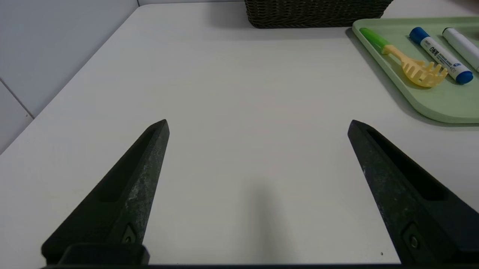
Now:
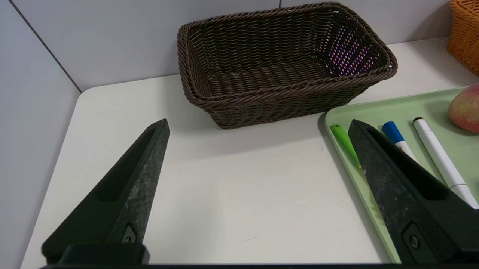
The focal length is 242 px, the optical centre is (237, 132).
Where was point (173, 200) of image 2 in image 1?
[204, 59]
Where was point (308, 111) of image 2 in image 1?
[337, 19]
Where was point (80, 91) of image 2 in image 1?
[138, 4]
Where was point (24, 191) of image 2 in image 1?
[84, 34]
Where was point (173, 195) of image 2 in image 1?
[204, 57]
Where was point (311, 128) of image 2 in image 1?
[339, 33]
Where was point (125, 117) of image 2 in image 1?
[173, 17]
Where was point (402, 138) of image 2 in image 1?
[428, 36]
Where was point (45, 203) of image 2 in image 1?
[96, 53]
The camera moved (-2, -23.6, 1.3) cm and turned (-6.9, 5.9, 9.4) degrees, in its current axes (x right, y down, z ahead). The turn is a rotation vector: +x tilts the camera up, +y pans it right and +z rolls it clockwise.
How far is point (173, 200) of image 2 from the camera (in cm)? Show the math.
Match in image 1: (204, 59)
Lens distortion: small
With the camera's turn undone = (204, 59) rotated by (6.9, -5.9, -9.4) degrees = (161, 33)
Shift in y = 33 − 200 = -167 px
Pixels from centre = 33 − 132 = -99 px
Depth = (focal length × move down − pixels from centre × move ahead) ÷ shift = (242 × (-23.6) − (-99) × 1.3) ÷ (-167) = (-5711.2 − (-128.7)) ÷ (-167) = -5582.5 ÷ (-167) = 33.4 cm
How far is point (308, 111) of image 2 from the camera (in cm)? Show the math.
Match in image 1: (337, 19)
Lens distortion: small
With the camera's turn undone = (337, 19) rotated by (6.9, -5.9, -9.4) degrees = (292, -28)
Shift in y = -28 − 111 = -139 px
Pixels from centre = -28 − 132 = -160 px
Depth = (focal length × move down − pixels from centre × move ahead) ÷ shift = (242 × (-23.6) − (-160) × 1.3) ÷ (-139) = (-5711.2 − (-208)) ÷ (-139) = -5503.2 ÷ (-139) = 39.6 cm
